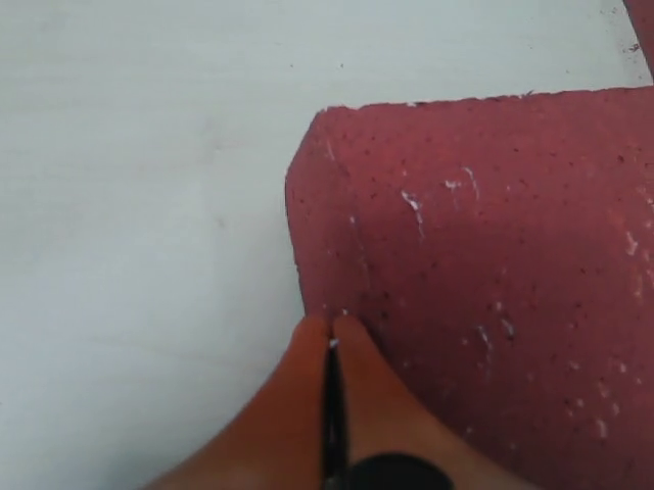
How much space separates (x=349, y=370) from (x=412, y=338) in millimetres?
23

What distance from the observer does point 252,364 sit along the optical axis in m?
0.156

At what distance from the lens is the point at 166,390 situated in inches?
5.76

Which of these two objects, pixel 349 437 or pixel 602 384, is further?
pixel 602 384

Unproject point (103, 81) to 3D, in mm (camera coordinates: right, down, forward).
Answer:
(-73, -47, 168)

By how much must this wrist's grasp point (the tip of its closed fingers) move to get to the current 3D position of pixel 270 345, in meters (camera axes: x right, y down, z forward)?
(-0.019, 0.007, 0.040)

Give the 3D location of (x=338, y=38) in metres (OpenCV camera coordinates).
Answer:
(0.006, -0.075, 0.205)

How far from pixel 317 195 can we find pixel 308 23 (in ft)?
0.326

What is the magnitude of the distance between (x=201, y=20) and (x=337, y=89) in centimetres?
5.6

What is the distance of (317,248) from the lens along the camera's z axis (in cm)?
13.8

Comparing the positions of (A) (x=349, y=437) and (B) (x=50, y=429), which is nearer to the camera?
(A) (x=349, y=437)

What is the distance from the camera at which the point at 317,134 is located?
0.420 ft

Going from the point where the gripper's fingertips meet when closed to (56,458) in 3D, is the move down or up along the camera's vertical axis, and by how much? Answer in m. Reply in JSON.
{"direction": "down", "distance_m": 0.030}

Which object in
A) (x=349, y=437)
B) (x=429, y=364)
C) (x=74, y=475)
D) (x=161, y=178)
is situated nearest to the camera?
(x=349, y=437)

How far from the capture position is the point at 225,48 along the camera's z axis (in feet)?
0.613

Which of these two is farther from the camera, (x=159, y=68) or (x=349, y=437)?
(x=159, y=68)

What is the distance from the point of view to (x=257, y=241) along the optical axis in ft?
0.552

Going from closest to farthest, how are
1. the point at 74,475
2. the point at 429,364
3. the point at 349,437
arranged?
the point at 349,437
the point at 429,364
the point at 74,475

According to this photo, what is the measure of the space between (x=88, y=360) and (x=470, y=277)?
10.6cm

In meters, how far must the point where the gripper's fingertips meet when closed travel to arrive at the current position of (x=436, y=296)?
0.029

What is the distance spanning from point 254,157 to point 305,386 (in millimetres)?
107

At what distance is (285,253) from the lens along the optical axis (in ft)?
0.558

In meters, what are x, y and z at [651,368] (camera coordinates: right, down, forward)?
(0.074, 0.033, 0.115)

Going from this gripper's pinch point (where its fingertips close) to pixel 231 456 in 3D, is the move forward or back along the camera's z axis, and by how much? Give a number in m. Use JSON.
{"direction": "back", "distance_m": 0.055}

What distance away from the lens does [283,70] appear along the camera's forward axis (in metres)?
0.192

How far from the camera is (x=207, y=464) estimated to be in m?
0.063

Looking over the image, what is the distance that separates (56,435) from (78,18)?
13.1 cm
